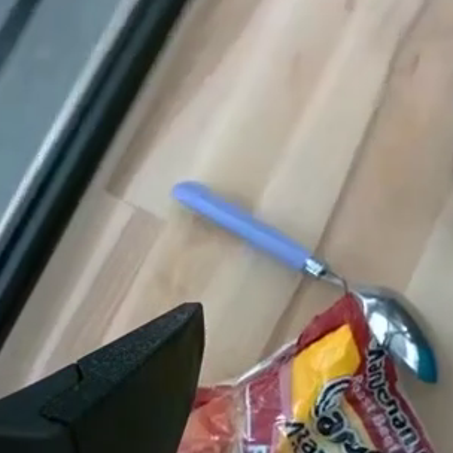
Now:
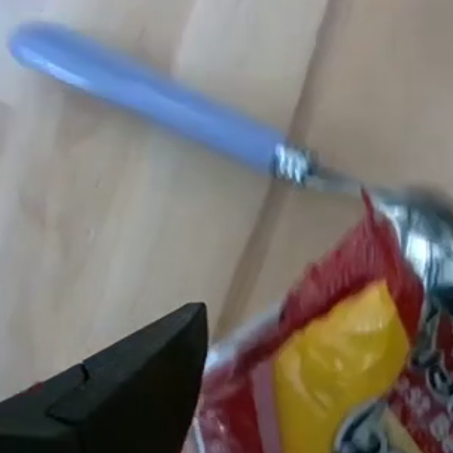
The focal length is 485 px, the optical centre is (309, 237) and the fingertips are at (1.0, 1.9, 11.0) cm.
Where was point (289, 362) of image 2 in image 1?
[299, 364]
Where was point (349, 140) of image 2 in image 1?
[348, 258]
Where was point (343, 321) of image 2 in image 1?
[326, 344]
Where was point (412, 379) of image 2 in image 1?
[366, 392]
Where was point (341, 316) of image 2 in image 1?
[326, 341]
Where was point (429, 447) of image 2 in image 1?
[372, 430]
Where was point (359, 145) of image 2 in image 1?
[354, 261]
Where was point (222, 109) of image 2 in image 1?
[280, 235]
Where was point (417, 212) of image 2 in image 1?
[382, 302]
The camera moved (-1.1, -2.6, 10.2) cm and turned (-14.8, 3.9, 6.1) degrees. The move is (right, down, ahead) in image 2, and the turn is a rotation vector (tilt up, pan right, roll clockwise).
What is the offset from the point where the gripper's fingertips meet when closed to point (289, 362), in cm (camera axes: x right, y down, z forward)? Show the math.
Match in image 1: (299, 364)
Lens distortion: small
Without the rotation = (299, 364) rotated by (14.8, -3.9, -6.1) degrees = (273, 238)
Disparity in y = 238 - 362 = -124 px
Pixels from centre = 238 - 237 = 1 px
Depth = (focal length * move down - pixels from centre * move ahead) / disparity = (485 * (-2.6) - 1 * 10.2) / (-124) = (-1261 - 10.2) / (-124) = -1271.2 / (-124) = 10.3 cm
Right of the camera = (x - centre x) * depth / focal length = (289 - 309) * 10.3 / 485 = -0.4 cm
Down from the camera = (y - centre y) * depth / focal length = (362 - 237) * 10.3 / 485 = 2.7 cm
Offset = (right, down, depth) - fingertips = (-0.4, 2.7, 10.3) - (1.0, 1.9, 11.0) = (-1.4, 0.8, -0.7) cm
Would closing now pinch that exact spot? yes
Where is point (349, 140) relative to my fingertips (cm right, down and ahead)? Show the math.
Match in image 1: (348, 258)
Lens distortion: small
Without the rotation = (348, 258) rotated by (14.8, -3.9, -6.1) degrees = (311, 129)
Disparity in x = 311 - 349 = -38 px
Pixels from centre = 311 - 309 = 2 px
Depth = (focal length * move right - pixels from centre * move ahead) / disparity = (485 * (-1.1) - 2 * 10.2) / (-38) = (-533.5 - 20.4) / (-38) = -553.9 / (-38) = 14.6 cm
Right of the camera = (x - centre x) * depth / focal length = (349 - 309) * 14.6 / 485 = 1.2 cm
Down from the camera = (y - centre y) * depth / focal length = (140 - 237) * 14.6 / 485 = -2.9 cm
Offset = (right, down, depth) - fingertips = (1.2, -2.9, 14.6) - (1.0, 1.9, 11.0) = (0.2, -4.8, 3.6) cm
Would closing now pinch that exact spot? no
